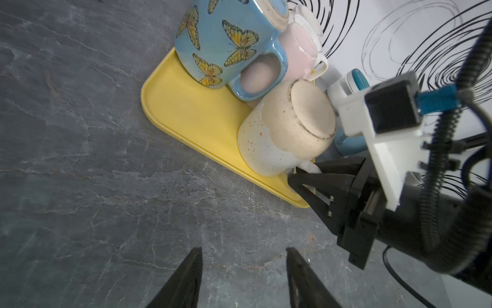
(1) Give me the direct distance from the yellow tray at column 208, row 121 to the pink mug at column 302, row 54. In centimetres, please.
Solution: 13.8
